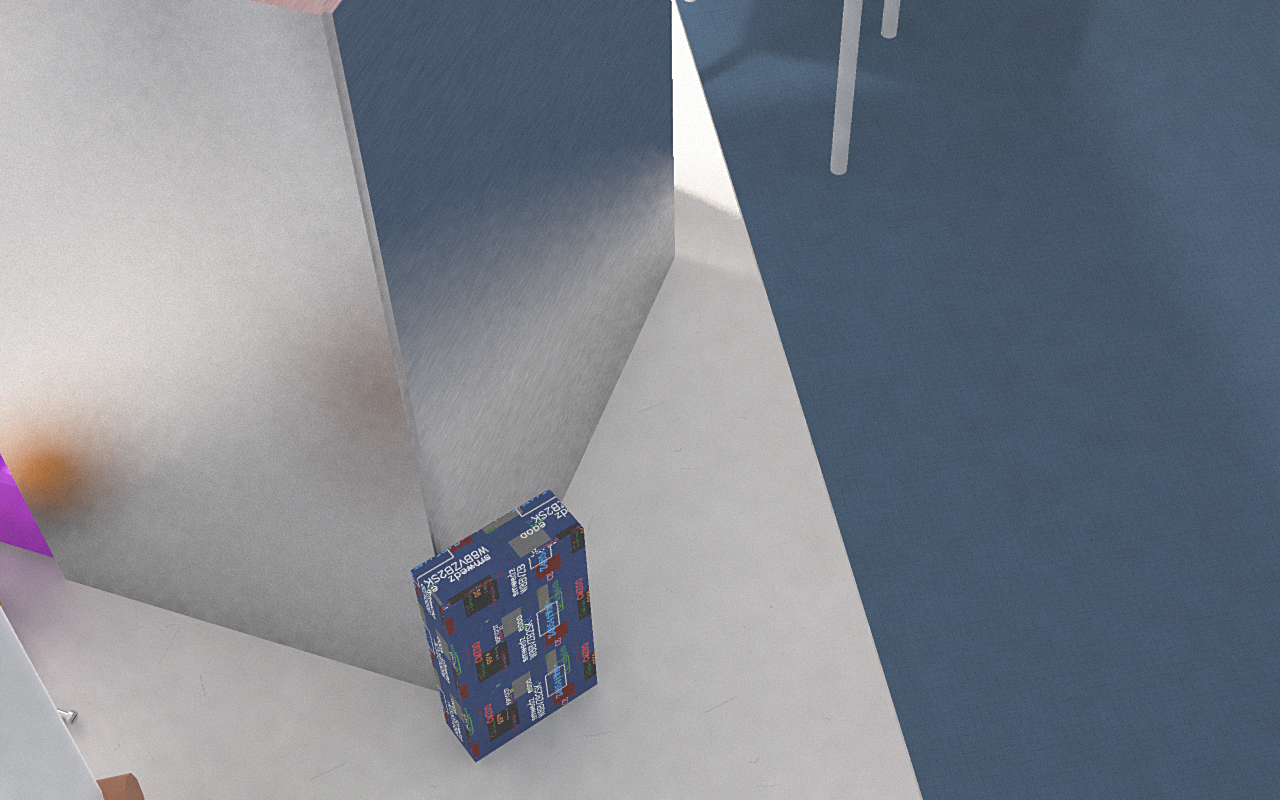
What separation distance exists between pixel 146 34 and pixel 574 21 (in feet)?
1.063

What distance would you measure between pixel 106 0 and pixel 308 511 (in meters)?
0.374

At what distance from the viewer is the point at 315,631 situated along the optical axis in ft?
3.746

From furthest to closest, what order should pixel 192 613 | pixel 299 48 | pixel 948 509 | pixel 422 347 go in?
pixel 948 509 → pixel 192 613 → pixel 422 347 → pixel 299 48

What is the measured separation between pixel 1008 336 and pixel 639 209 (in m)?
1.451

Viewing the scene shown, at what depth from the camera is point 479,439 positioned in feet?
3.370

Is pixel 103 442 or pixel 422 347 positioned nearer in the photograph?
pixel 422 347

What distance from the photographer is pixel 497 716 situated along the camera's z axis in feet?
3.576

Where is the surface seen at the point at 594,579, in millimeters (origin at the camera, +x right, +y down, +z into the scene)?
(-33, 129, 1203)

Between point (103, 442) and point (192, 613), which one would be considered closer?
point (103, 442)

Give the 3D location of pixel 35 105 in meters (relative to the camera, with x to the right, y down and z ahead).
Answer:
(-0.293, -0.143, 0.813)

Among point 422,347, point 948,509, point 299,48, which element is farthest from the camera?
point 948,509

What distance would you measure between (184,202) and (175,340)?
0.396 ft

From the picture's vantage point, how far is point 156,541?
1.120m

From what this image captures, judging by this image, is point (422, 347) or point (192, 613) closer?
point (422, 347)

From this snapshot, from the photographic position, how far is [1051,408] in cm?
250.0

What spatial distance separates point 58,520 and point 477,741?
0.327 meters

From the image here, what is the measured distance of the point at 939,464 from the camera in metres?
2.439

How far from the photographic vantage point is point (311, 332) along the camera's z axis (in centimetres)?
87.8

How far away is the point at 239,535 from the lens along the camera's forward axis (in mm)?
1075

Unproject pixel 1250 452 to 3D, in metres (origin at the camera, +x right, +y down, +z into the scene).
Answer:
(0.887, 0.076, 2.439)

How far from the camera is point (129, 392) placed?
0.987 m

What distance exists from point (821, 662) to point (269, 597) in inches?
14.87
